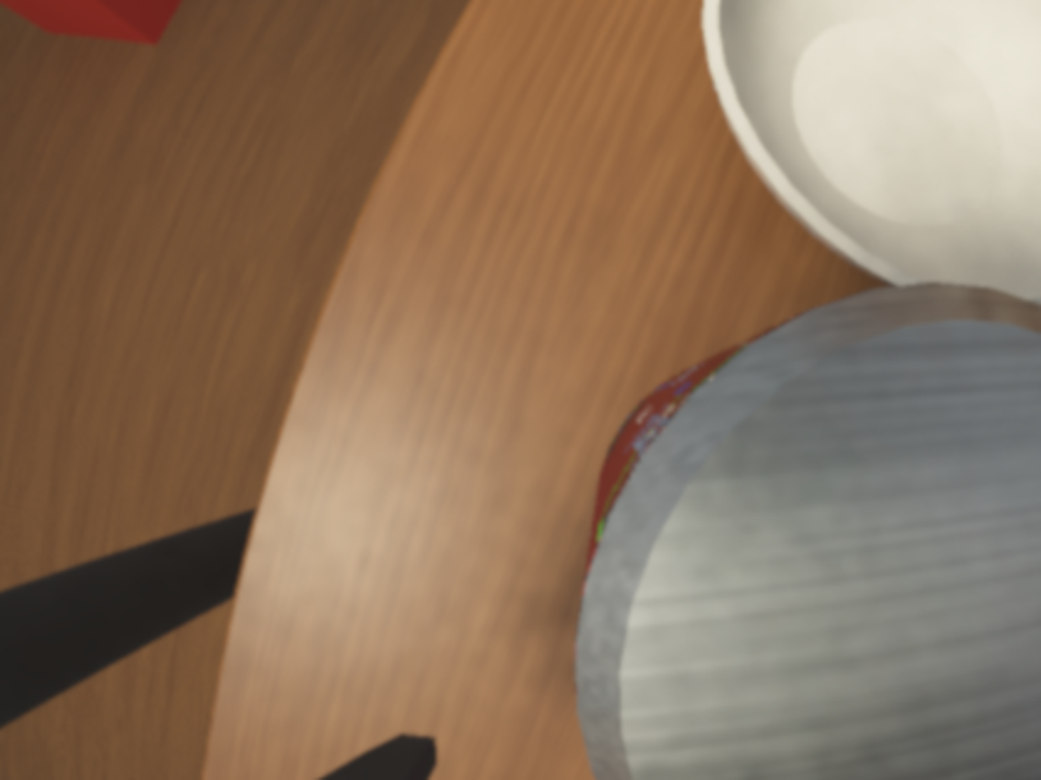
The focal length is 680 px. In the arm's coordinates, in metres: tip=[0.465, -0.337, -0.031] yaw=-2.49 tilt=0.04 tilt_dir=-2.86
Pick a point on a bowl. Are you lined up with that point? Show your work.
Bowl: pixel (931, 91)
Where the gripper would land: (683, 675)
Gap right in the image ~ 0.064 m
Gap up in the image ~ 0.160 m
Image right, in the arm's axes = (cos(yaw), sin(yaw)) = (cos(-2.49), sin(-2.49)) = (-0.795, -0.606)
Image up, in the arm's axes = (-sin(yaw), cos(yaw)) = (0.606, -0.795)
Move = gap right * image right + gap up * image up = 0.064 * (-0.795, -0.606) + 0.160 * (0.606, -0.795) = (0.046, -0.166) m
New position = tip + move = (0.465, -0.337) + (0.046, -0.166) = (0.511, -0.503) m
Distance to move = sqrt(0.046**2 + (-0.166)**2) = 0.172 m
Lined up (within 0.02 m)? 0.172 >= 0.02, so no
